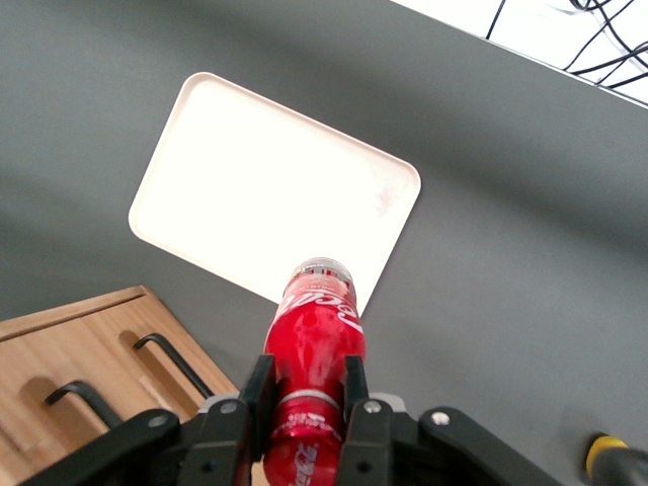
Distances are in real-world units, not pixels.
- Measure how far point (30, 208) and point (560, 438) are from each other.
- 34.7 inches.
- As seen in the photo, which lies farther from the camera: point (449, 175) or point (290, 330)?
- Point (449, 175).
- Are the camera and point (605, 257) separated by more than 10 inches?
- Yes.
- Point (26, 267) is how far from point (605, 257)?
- 34.5 inches.
- How far does the camera sit from point (560, 438)?
- 23.1 inches.
